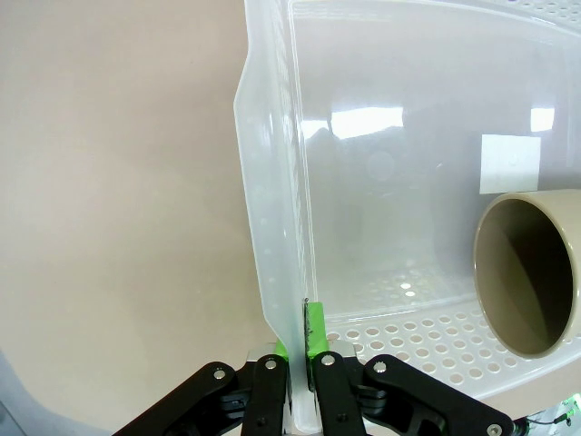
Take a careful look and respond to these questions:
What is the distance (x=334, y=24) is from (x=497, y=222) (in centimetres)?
13.9

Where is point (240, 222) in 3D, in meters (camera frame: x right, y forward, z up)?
(-0.032, 0.206, 0.000)

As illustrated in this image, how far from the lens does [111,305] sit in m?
0.243

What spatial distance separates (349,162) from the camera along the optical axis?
0.169 m

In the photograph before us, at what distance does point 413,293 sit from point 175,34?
0.707ft

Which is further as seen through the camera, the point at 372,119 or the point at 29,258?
the point at 29,258

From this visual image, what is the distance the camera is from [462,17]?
142 mm

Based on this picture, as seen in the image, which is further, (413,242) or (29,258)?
(29,258)

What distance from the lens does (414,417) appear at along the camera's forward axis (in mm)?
80

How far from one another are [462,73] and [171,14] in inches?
6.78

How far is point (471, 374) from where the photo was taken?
0.138 metres

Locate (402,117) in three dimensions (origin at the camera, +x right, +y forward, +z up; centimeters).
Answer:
(5.9, 16.1, 5.5)

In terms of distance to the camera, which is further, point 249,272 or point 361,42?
point 249,272

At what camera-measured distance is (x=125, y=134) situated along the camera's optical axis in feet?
0.631

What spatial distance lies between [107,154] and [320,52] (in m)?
0.153

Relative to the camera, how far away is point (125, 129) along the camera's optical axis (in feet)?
0.627

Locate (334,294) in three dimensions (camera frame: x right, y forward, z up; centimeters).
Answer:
(2.7, 19.6, -4.4)

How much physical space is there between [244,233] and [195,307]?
73 mm

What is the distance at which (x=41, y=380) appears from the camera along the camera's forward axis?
31.2cm

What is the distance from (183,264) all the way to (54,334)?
0.659 ft

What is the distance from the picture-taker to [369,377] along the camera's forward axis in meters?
0.090
